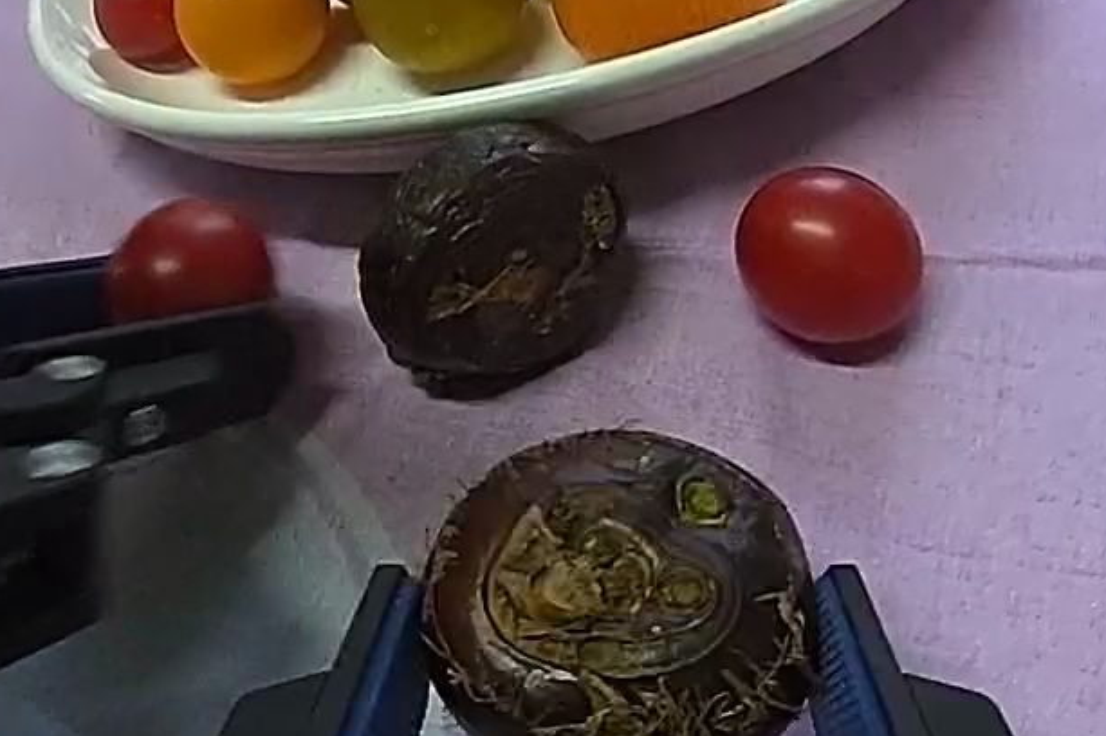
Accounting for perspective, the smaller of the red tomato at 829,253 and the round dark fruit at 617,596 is the red tomato.
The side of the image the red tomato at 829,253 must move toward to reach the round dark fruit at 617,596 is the left.
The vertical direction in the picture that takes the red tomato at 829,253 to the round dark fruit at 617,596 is down.
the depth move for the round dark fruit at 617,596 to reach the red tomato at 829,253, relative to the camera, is farther
